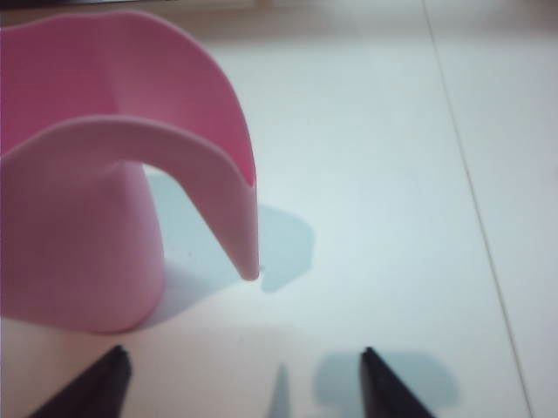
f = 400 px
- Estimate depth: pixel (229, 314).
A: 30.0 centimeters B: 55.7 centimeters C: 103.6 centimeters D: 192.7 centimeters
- A
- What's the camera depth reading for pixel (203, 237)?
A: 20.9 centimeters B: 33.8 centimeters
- B
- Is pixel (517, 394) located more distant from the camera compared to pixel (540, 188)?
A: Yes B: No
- B
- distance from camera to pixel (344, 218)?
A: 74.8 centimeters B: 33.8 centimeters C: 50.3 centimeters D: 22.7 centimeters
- B
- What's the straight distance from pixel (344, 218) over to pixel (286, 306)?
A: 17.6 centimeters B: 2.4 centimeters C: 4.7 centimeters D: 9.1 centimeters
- D
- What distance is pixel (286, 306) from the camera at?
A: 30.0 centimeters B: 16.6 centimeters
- A
